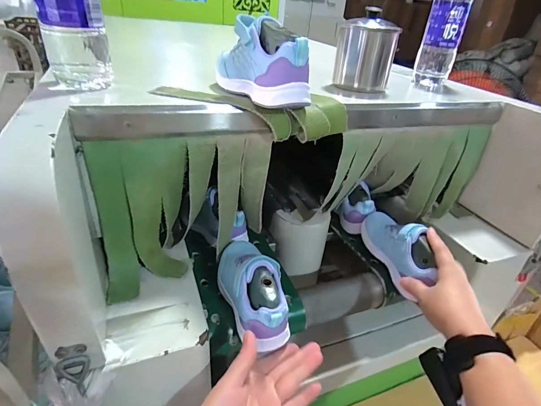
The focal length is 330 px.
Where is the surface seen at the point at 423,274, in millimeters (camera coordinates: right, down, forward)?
(219, 103, 464)

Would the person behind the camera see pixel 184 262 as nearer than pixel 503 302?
Yes

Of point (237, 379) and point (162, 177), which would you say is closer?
point (237, 379)

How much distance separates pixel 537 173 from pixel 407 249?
0.808ft

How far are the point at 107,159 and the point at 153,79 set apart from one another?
1.412 meters

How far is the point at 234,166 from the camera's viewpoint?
16.83 inches

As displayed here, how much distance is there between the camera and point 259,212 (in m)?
0.503

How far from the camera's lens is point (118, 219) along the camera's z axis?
38.8 centimetres

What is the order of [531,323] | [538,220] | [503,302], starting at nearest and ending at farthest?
[538,220], [503,302], [531,323]

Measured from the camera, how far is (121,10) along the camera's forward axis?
152.3 cm

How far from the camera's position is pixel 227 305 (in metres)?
0.452

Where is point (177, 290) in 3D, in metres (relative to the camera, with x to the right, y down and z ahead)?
(-0.114, 0.107, 0.402)

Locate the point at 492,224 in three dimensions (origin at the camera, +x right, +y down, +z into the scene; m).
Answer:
(0.402, 0.040, 0.584)

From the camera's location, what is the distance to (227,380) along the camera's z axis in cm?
33.0

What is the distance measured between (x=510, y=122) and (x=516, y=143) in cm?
3.6

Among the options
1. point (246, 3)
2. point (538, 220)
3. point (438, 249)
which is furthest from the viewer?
point (246, 3)

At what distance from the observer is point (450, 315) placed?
381 mm

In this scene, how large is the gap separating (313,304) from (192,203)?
226mm

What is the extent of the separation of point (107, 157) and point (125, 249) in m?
0.117

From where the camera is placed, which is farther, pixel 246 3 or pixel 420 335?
pixel 246 3

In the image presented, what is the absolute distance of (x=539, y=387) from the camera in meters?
0.676

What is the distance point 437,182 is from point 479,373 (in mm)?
352

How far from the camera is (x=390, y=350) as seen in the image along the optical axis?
532 mm
